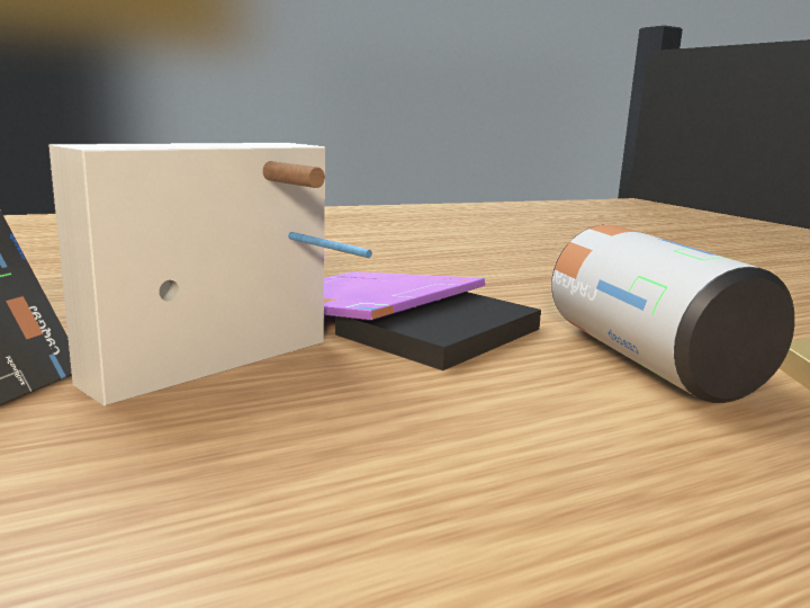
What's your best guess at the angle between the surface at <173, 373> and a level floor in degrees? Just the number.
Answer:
90
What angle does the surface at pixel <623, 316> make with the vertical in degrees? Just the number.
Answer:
2
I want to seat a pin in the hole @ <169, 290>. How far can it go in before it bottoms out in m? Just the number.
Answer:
0.008
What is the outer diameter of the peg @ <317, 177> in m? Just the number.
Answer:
0.009
